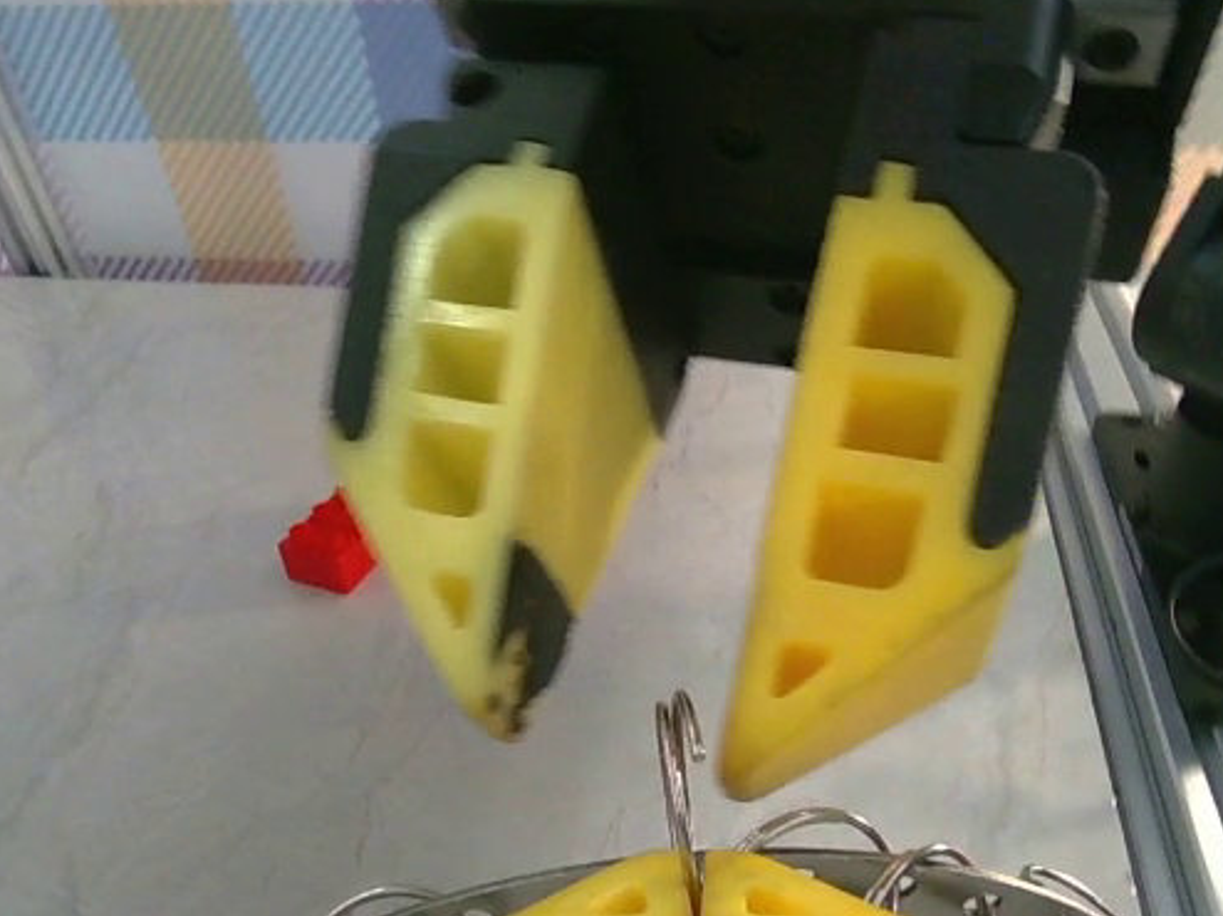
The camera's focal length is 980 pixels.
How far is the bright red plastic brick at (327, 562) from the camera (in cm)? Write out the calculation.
Real size ≈ 3.6 cm
Endpoints: (306, 520), (343, 592)
Apparent size = √((343 - 306)² + (592 - 520)²) = 81 px
Depth = focal length × real size / apparent size = 980 × 3.6 / 81 = 43.6 cm
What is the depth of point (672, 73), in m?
0.12
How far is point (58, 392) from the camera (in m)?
0.56
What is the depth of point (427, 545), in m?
0.11
